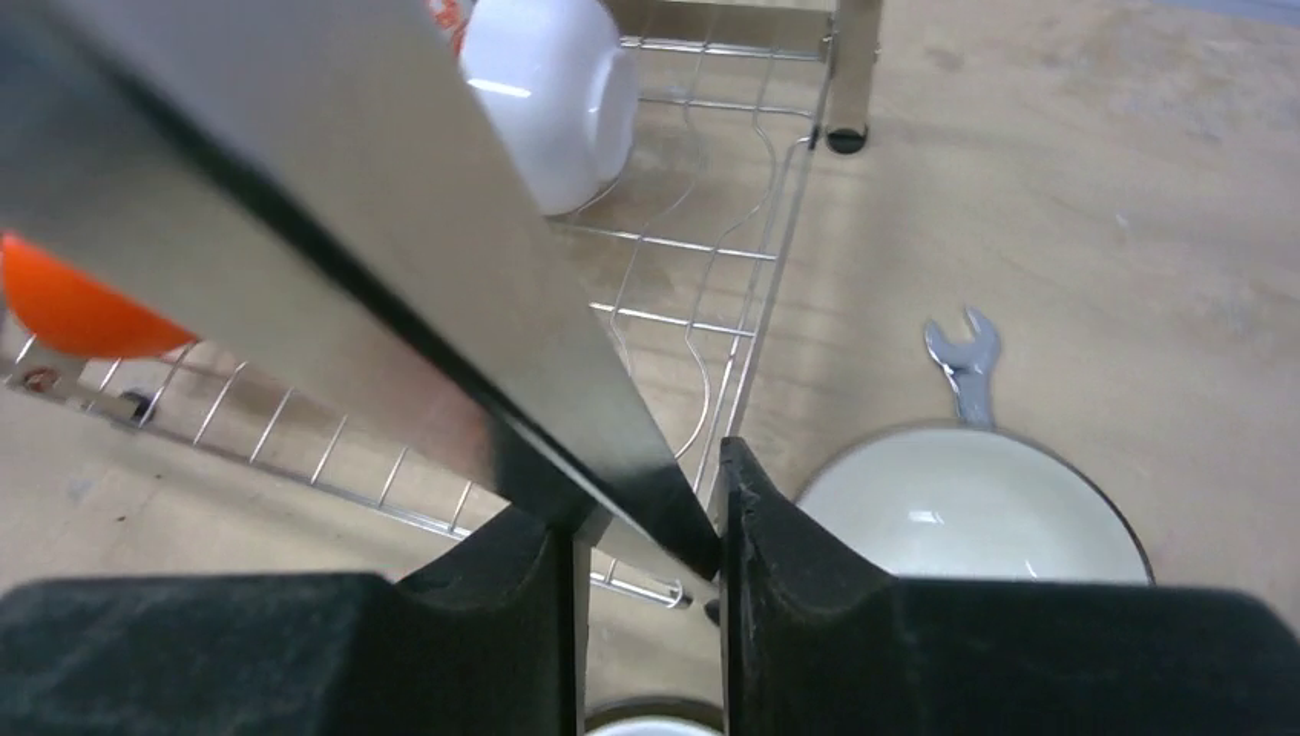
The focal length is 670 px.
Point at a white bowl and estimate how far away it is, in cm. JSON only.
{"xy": [949, 502], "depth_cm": 23.6}
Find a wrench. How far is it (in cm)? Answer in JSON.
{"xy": [968, 359], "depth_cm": 32.1}
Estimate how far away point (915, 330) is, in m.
0.334
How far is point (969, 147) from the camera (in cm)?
36.2
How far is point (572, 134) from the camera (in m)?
0.280
